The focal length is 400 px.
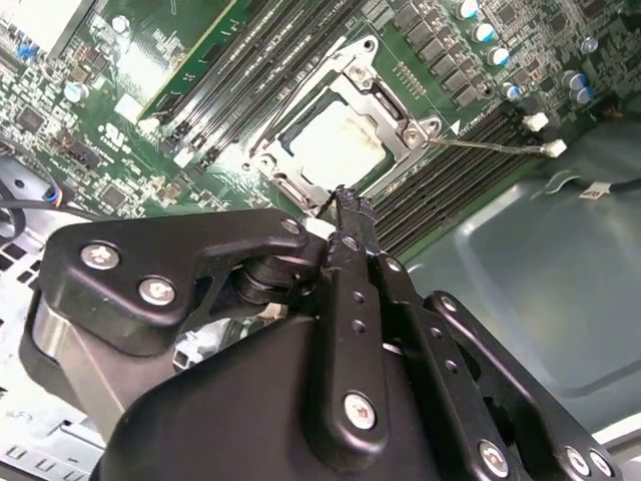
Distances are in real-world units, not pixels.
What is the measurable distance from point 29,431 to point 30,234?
0.128 meters

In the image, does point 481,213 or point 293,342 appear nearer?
point 293,342

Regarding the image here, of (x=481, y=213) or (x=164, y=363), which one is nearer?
(x=164, y=363)

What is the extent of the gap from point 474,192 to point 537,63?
0.075 metres

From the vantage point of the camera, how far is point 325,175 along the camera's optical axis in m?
0.229

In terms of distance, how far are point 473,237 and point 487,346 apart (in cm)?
14.9

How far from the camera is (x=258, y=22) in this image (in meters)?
0.193

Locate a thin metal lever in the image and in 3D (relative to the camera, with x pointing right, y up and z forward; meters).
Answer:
[491, 146], at (0.097, 0.052, 0.223)

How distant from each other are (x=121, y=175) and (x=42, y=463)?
0.620ft

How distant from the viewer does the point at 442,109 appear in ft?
0.711

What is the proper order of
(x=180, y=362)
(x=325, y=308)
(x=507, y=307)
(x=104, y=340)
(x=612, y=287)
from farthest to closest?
(x=180, y=362)
(x=507, y=307)
(x=612, y=287)
(x=325, y=308)
(x=104, y=340)

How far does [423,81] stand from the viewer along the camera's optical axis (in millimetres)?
209

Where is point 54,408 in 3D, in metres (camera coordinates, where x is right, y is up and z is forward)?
(-0.149, -0.096, 0.221)

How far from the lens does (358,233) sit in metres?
0.137

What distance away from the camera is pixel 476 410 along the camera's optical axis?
0.074 metres

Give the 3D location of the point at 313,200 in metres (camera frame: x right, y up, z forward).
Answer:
(-0.003, 0.023, 0.238)

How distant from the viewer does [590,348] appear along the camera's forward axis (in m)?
0.150

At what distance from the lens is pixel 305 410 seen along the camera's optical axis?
0.065 meters
